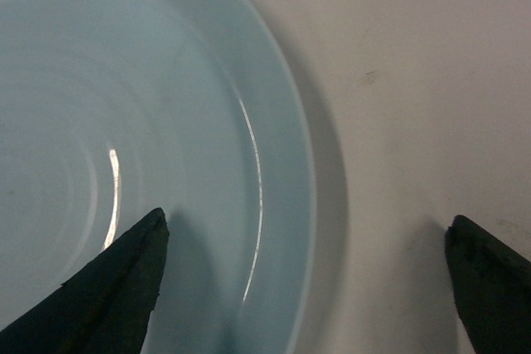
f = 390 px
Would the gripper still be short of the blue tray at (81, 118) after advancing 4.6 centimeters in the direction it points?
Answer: no
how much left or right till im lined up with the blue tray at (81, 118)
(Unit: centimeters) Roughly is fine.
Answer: 7 centimeters to the left
